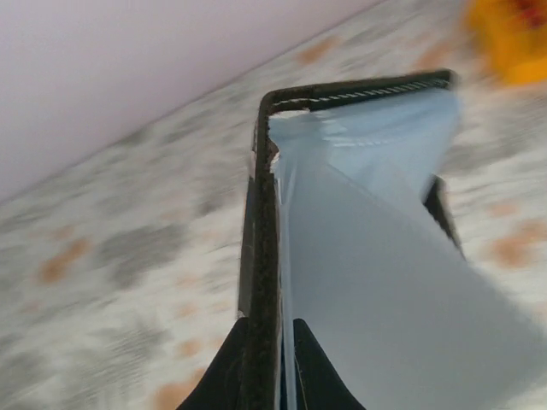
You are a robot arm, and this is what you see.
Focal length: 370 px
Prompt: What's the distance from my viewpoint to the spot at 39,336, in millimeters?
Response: 440 mm

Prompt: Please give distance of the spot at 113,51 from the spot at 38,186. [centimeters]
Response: 24.1 cm

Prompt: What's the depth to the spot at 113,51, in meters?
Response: 0.466 m

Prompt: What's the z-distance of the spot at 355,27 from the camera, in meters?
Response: 0.609 m

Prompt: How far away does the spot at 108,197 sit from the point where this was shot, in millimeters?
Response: 521 mm

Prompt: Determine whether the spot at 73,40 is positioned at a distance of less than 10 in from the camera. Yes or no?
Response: no

